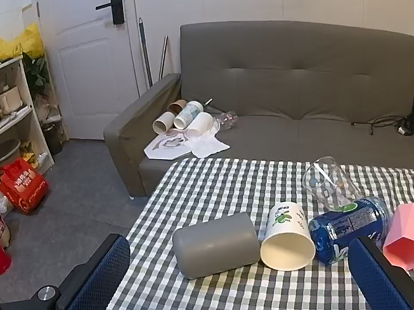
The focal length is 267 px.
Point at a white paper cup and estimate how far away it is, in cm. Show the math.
Location: (287, 238)
Endpoints: (265, 231), (313, 243)
Size in pixels = √((313 − 265)² + (243 − 231)²) = 49 px
Actual size ≈ 6.2 cm
Depth = focal length × actual size / size in pixels = 267 × 6.2 / 49 = 33.8 cm
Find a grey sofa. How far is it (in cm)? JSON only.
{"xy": [291, 82], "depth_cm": 116.4}
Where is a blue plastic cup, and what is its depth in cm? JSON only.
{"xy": [350, 227], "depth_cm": 31.5}
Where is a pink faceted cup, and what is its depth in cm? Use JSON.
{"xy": [405, 236], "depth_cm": 28.7}
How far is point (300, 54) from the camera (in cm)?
111.0
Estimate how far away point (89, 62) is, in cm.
146.2
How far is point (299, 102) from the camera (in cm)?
118.6
